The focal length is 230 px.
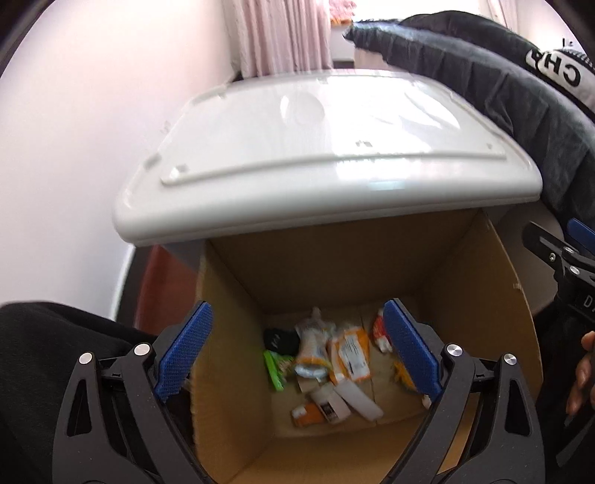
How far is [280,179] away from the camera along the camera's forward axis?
0.713 ft

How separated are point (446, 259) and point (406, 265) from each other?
3.16 inches

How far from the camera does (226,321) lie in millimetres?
260

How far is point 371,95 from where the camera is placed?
0.349 m

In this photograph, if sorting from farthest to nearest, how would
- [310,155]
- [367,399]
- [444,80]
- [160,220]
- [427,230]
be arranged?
1. [444,80]
2. [367,399]
3. [427,230]
4. [310,155]
5. [160,220]

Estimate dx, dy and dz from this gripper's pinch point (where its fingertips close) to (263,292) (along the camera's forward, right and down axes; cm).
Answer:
(24.4, -5.9, 4.9)

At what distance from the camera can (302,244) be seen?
26.9 centimetres

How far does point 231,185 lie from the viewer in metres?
0.221

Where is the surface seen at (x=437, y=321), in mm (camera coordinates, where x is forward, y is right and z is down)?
(372, 272, 156)

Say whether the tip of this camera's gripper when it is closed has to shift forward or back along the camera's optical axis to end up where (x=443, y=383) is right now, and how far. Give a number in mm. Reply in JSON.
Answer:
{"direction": "back", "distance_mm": 76}

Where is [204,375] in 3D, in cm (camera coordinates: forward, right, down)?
(17.6, -9.0, 12.6)

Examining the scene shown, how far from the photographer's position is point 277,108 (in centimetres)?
33.4

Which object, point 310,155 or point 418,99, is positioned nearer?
point 310,155

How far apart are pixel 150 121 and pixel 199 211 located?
0.740 meters

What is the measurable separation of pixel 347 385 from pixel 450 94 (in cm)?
66.1

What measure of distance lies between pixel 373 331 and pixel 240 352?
0.276 meters

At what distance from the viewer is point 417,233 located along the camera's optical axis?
0.268 metres

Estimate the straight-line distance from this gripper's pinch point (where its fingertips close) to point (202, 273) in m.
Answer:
0.132

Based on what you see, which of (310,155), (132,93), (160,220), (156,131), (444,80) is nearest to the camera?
(160,220)

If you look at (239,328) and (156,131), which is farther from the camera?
(156,131)

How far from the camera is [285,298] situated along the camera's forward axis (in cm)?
40.6

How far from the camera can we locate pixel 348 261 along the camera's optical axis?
0.309 meters

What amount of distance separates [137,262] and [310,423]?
1.985ft

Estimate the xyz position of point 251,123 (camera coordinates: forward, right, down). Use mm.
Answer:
(309, -73, -181)

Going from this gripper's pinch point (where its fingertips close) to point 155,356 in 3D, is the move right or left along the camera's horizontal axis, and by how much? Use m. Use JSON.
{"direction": "left", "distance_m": 0.053}

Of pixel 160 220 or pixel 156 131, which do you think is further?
pixel 156 131

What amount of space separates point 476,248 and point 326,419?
37.6 centimetres
